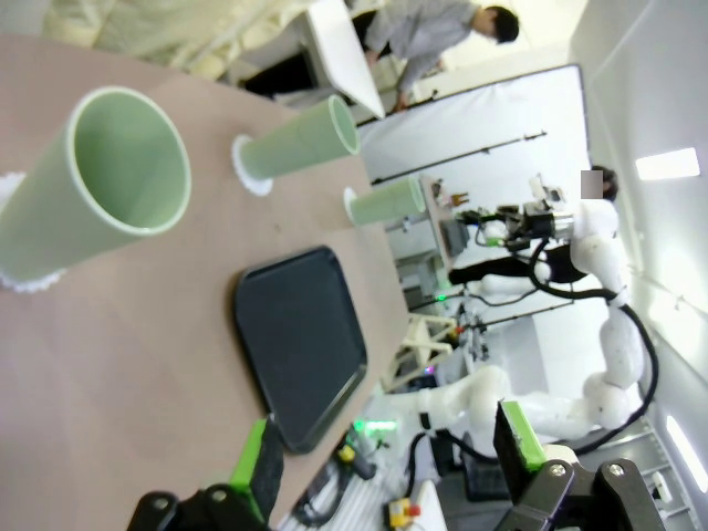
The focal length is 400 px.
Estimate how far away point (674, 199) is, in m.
2.355
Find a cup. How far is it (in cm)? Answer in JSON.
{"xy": [108, 185], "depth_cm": 23.5}
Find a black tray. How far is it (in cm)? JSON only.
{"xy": [295, 320], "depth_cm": 60.3}
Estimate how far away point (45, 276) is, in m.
0.230
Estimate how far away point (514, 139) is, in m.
2.528
